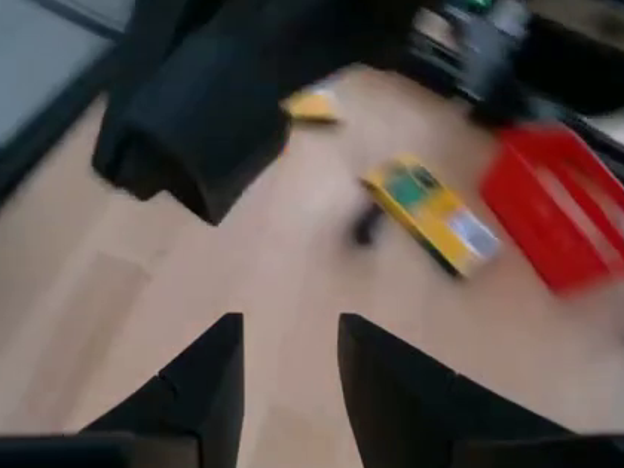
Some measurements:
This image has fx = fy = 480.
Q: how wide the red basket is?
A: 14.4 cm
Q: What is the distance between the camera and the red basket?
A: 38.6 cm
